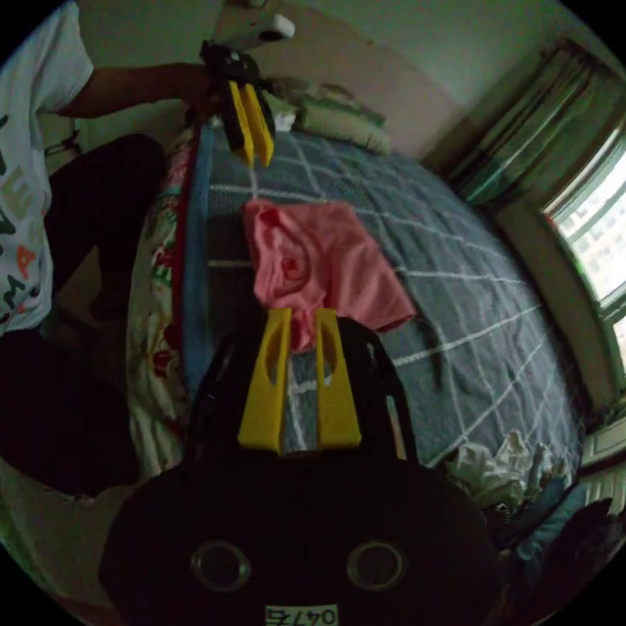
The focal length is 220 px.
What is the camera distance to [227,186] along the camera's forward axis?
0.385 m

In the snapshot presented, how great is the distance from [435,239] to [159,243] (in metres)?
0.773

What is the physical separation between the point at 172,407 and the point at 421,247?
0.671 m

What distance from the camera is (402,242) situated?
0.545 metres

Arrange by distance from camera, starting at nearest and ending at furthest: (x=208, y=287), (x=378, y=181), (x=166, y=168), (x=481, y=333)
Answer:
(x=208, y=287) < (x=166, y=168) < (x=481, y=333) < (x=378, y=181)

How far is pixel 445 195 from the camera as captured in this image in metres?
1.109

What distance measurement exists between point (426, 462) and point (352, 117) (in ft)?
4.017

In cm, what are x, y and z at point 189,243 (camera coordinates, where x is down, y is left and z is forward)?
(-10.5, 18.7, 29.5)

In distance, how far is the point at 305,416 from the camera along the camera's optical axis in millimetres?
269

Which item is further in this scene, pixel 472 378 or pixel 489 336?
pixel 489 336

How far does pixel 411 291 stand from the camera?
0.457 metres

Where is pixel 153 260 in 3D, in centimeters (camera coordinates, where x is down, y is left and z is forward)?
(-7.8, 23.6, 27.1)

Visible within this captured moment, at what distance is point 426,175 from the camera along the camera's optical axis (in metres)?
1.170

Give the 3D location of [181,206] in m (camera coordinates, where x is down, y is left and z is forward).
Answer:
(-0.188, 0.232, 0.323)

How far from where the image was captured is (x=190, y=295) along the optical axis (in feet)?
0.863

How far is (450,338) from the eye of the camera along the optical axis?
0.453 meters

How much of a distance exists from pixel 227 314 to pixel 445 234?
2.742ft

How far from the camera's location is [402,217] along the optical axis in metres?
0.627

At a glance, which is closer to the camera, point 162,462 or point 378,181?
point 162,462

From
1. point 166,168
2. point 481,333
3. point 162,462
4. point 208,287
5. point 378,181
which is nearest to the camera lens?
point 162,462

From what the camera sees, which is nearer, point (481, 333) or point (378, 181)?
point (481, 333)

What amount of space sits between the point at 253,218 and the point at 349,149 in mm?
776

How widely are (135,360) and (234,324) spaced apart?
0.138 m
